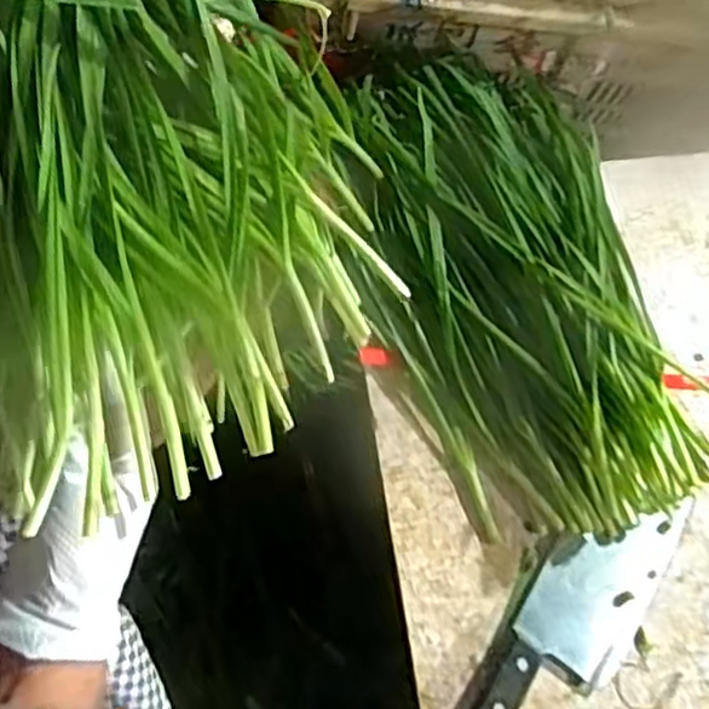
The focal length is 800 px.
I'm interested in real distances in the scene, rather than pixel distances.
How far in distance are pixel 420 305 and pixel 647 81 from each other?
38.5 cm

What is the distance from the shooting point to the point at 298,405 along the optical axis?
3.162 ft

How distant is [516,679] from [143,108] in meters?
0.451

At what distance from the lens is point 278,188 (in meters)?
0.425

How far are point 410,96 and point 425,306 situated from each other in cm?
21.3

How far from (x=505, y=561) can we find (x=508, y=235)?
0.240m

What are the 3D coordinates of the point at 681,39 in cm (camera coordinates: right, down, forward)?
(30.6, -30.2, 76.4)

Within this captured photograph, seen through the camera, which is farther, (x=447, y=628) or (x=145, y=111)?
(x=447, y=628)

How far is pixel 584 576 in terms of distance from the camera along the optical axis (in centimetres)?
64.1

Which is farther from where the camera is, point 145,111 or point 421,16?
point 421,16

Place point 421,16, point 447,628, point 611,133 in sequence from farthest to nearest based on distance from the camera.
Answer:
1. point 611,133
2. point 421,16
3. point 447,628

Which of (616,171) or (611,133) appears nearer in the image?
(616,171)

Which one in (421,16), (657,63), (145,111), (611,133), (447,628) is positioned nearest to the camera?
(145,111)

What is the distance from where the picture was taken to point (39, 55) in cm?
35.4

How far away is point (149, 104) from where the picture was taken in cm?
38.7

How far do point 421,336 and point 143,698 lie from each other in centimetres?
32.7

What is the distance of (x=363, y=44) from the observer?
79.1cm

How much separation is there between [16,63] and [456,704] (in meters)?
0.503

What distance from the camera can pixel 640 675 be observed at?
63.3 centimetres

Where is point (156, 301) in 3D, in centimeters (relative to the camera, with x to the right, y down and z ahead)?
(-10.6, -2.9, 41.9)

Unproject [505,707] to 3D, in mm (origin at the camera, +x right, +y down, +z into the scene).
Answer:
(90, 219, 604)

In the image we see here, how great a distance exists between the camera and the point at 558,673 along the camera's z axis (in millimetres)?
627

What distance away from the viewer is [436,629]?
24.67 inches
